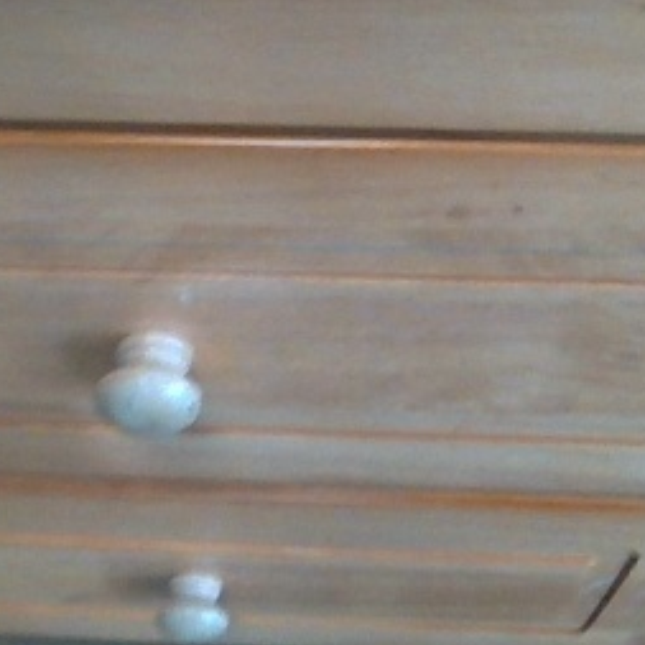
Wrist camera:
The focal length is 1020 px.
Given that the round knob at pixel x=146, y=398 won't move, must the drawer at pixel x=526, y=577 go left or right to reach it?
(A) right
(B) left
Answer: (B) left
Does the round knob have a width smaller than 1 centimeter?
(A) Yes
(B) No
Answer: (B) No
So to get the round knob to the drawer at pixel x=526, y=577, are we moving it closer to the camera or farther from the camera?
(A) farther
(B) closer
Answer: (A) farther
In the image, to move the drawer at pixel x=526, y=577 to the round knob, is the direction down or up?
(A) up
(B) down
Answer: (A) up
